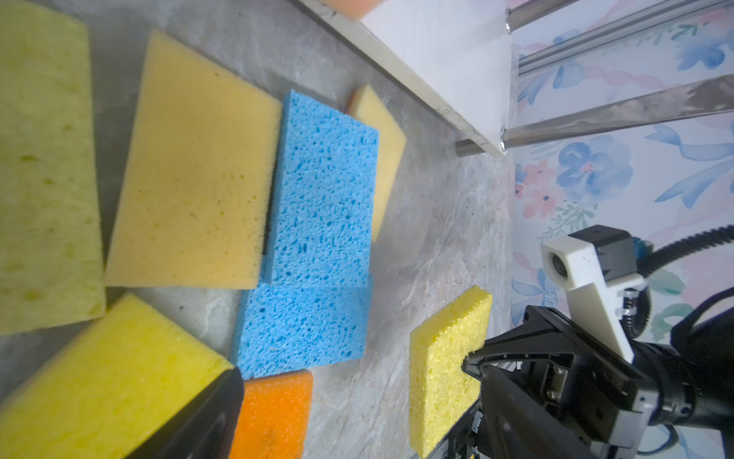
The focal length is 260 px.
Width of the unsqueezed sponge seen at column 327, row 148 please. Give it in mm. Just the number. 76
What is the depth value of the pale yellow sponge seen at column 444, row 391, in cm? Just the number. 19.5
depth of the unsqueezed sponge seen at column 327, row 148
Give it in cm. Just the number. 18.5
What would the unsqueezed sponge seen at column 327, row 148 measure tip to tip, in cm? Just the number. 12.0
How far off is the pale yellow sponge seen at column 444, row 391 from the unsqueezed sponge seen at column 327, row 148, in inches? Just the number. 7.5
